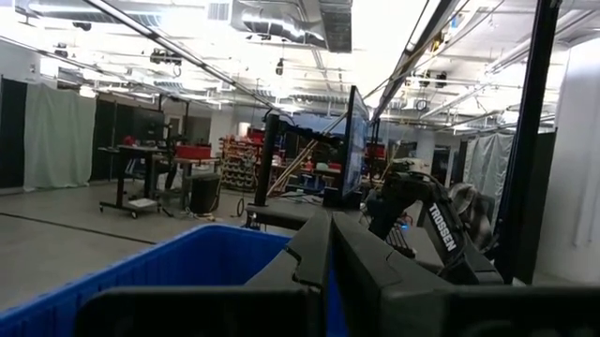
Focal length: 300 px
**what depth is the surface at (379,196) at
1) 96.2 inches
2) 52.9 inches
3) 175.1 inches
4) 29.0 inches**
4

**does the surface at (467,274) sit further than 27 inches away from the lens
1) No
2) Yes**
1

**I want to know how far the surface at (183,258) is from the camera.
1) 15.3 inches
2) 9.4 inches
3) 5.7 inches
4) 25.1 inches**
4

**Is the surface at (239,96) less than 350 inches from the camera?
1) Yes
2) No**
1

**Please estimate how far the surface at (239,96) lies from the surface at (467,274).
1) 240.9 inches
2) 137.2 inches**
1

